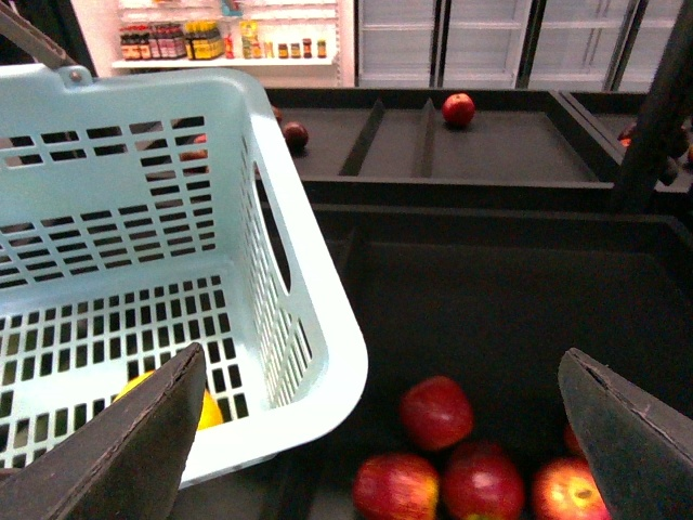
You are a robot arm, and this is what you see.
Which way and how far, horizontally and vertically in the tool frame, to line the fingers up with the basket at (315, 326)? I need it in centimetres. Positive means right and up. (-2.4, -6.4)
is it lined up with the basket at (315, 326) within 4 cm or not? No.
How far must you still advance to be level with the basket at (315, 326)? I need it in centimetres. 9.4
